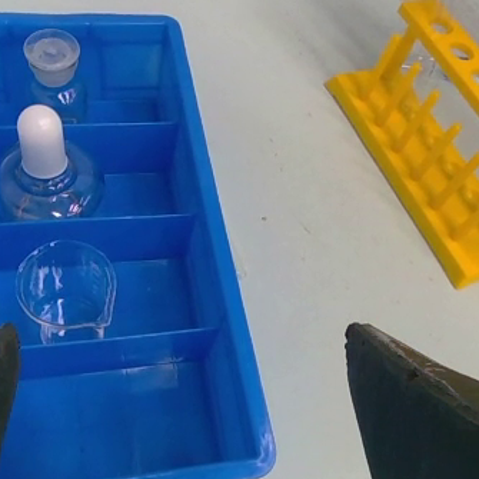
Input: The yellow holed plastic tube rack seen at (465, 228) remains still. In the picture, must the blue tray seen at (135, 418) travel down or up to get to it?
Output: up
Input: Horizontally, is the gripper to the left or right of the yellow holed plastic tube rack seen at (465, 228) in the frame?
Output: left
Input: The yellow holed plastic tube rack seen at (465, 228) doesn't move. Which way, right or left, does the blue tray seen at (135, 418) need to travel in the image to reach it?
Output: right
